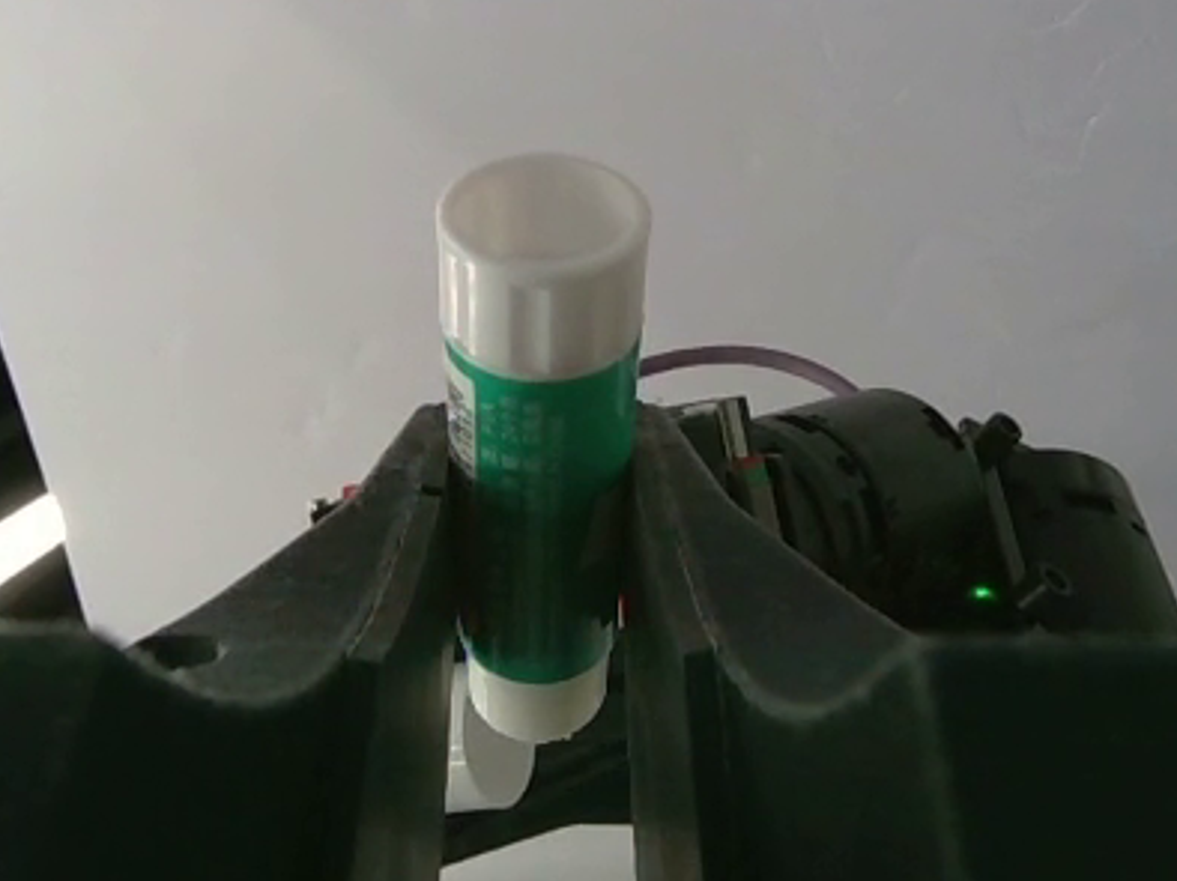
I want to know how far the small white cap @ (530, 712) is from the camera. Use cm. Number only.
13.5
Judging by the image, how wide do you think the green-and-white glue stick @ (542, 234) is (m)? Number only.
0.018
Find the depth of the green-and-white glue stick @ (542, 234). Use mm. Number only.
105
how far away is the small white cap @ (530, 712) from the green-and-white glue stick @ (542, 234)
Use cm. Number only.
6.2
